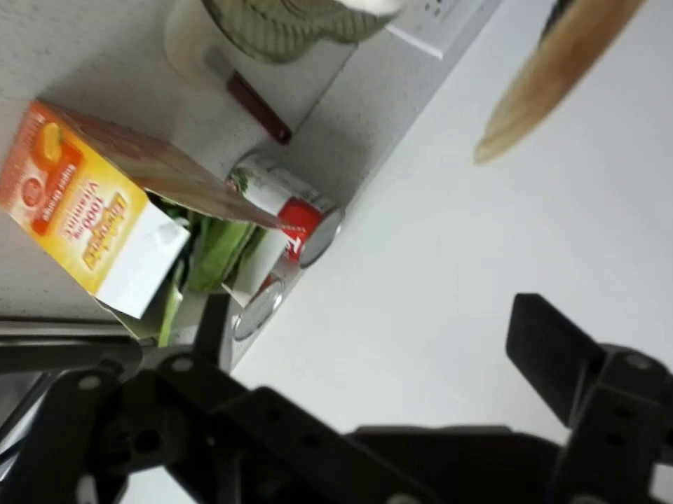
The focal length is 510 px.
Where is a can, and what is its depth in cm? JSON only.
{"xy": [272, 187], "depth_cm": 49.8}
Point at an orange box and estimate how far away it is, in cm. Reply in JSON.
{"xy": [85, 169], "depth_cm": 27.8}
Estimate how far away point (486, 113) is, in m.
0.544
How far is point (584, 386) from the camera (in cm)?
12.4
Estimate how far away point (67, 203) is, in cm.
28.4
